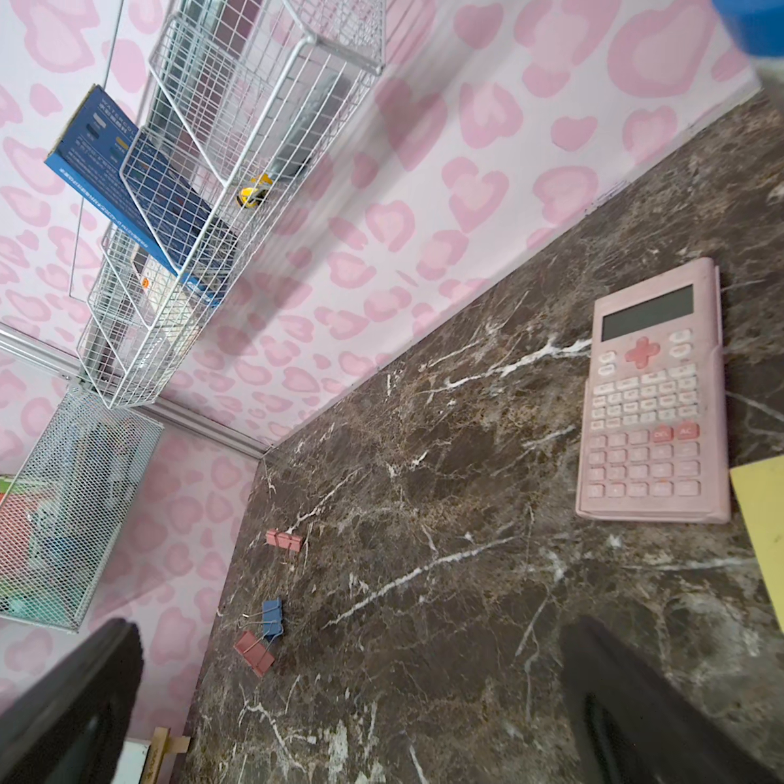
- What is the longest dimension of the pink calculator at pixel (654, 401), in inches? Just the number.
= 6.4
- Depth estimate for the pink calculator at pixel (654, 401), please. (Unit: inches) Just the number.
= 10.8
